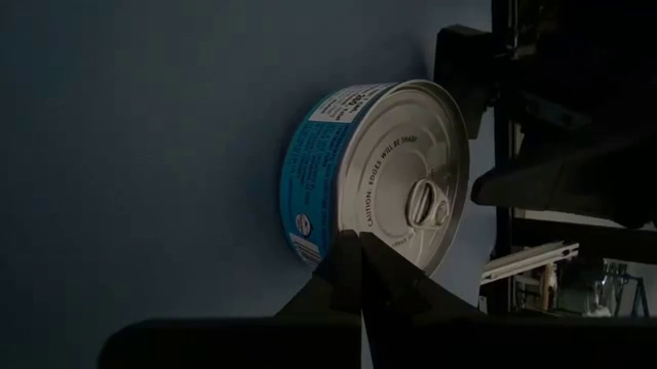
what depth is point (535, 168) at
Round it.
13 cm

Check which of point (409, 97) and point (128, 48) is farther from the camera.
point (409, 97)

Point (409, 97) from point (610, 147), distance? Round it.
8 cm

